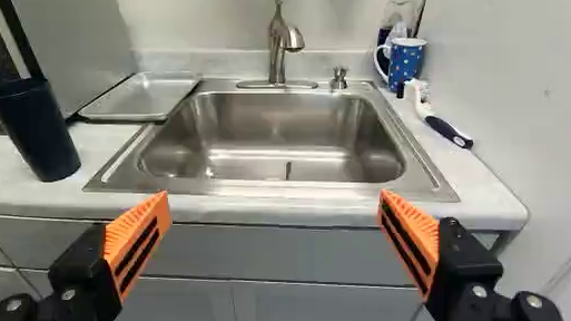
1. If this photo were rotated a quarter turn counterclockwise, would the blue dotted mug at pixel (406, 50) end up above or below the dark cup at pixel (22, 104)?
above
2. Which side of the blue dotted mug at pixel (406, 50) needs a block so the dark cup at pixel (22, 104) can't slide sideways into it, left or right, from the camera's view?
left
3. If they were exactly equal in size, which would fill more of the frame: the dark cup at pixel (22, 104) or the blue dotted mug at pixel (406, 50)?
the dark cup
